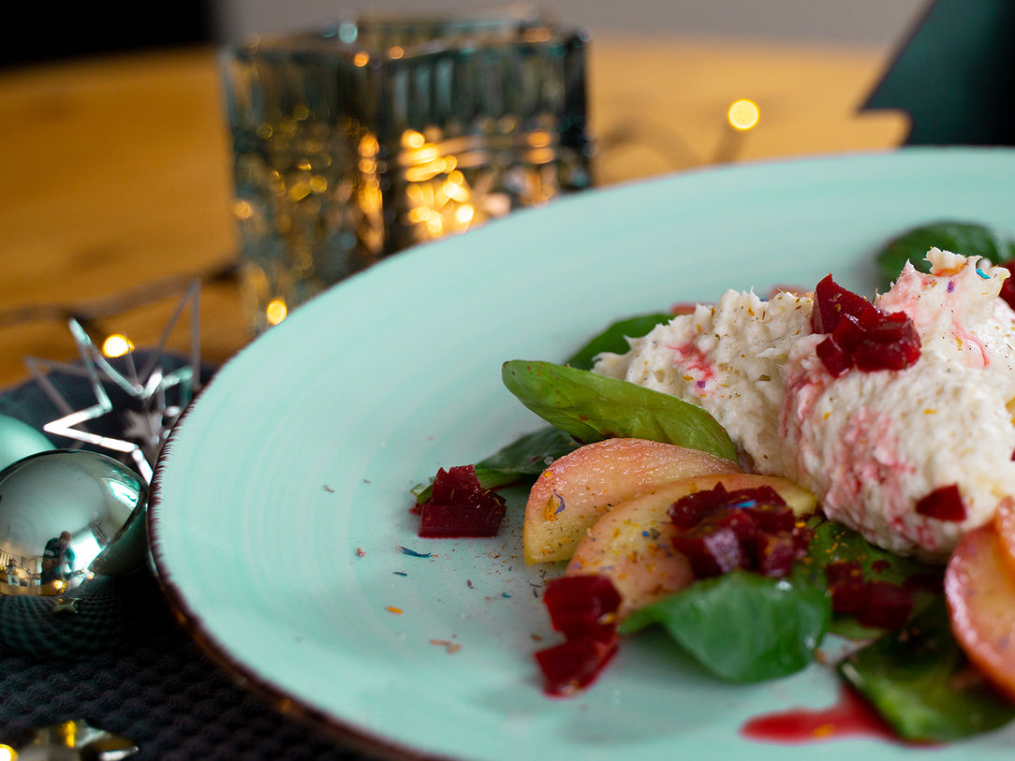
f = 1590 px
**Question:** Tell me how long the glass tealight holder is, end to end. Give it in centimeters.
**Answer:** 10.0cm

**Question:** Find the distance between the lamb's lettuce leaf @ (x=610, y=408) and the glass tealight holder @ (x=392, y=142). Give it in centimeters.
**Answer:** 13.8cm

